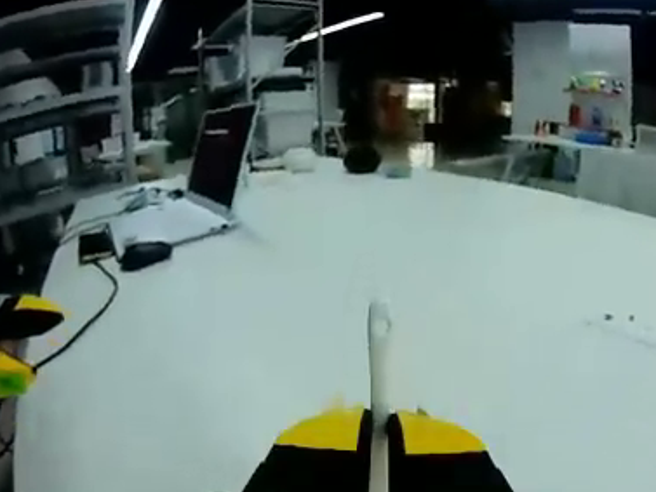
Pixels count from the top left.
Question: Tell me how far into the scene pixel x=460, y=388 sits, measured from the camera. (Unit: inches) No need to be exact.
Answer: 11

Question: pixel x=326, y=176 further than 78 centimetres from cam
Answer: Yes

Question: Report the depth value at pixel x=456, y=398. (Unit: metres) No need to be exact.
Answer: 0.27

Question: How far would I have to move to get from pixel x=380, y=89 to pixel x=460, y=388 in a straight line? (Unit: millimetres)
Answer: 5445

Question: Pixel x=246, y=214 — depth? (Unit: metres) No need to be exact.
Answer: 0.83

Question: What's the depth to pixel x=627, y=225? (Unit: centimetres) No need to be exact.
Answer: 61

